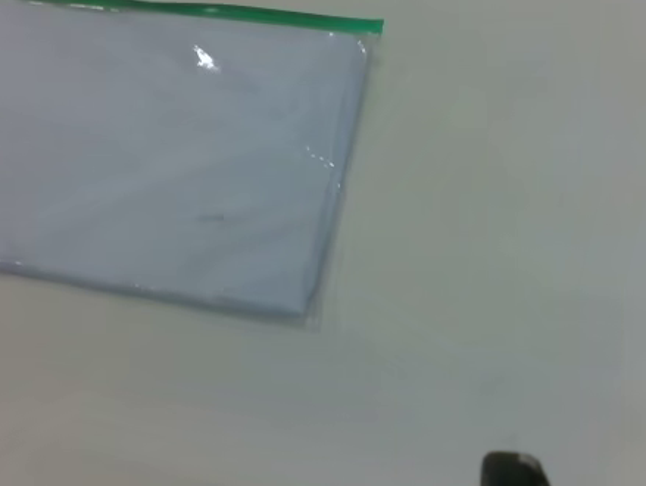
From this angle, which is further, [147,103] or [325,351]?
[147,103]

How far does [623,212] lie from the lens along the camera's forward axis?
56.7 cm

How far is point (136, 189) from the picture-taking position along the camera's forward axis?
1.851 feet

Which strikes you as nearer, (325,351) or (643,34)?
(325,351)

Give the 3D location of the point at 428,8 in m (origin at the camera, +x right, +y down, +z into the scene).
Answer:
(0.078, -0.172, 0.662)

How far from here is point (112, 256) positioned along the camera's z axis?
1.761 feet

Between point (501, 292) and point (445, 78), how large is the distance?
172mm

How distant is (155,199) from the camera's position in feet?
1.84

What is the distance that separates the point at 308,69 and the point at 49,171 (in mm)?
185

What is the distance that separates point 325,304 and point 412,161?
0.12m

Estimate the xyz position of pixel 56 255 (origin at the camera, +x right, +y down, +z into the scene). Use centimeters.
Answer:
(-15.7, 0.8, 53.6)

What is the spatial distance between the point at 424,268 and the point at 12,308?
23.9cm

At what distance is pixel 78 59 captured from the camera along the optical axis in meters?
0.62

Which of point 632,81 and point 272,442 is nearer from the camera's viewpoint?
point 272,442

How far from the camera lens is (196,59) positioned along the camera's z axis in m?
0.62

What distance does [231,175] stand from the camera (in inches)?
22.51

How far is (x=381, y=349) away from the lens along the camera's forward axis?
509 mm

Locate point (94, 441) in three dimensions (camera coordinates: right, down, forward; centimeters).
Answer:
(-12.0, 10.4, 47.5)

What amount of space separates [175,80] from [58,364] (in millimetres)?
216

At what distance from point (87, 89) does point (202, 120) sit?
8.0cm

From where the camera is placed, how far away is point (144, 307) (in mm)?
519
